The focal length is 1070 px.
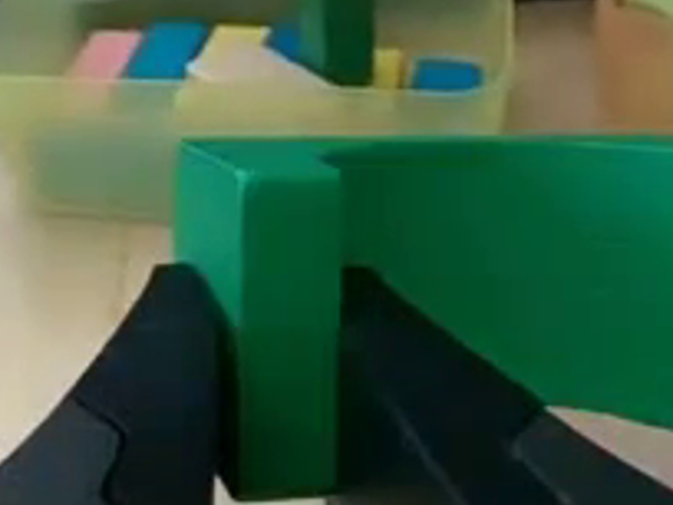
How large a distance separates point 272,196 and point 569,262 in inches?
1.77

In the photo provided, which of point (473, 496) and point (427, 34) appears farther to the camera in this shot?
point (427, 34)

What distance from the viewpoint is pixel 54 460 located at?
0.066m

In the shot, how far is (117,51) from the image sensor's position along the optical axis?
0.434m

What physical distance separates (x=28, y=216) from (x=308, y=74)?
0.382ft

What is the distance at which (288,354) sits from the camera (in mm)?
92

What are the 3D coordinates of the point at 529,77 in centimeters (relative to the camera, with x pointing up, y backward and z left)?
(7.0, -43.7, -7.4)

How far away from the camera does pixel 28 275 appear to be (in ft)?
1.193

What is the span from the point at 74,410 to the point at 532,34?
40.9cm

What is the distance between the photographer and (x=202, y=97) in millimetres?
336

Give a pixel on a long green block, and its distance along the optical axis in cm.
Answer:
(522,302), 12.5 cm

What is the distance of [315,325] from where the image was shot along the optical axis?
0.304 feet

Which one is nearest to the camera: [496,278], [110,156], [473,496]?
[473,496]

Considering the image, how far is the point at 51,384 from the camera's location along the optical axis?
0.330 meters

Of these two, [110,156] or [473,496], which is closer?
[473,496]

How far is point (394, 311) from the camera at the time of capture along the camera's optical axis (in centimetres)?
9.7

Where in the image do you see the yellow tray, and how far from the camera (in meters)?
(31, 34), 0.401 meters

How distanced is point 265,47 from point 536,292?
29.1 centimetres

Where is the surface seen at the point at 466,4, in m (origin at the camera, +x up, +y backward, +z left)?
(0.095, -0.415, -0.048)
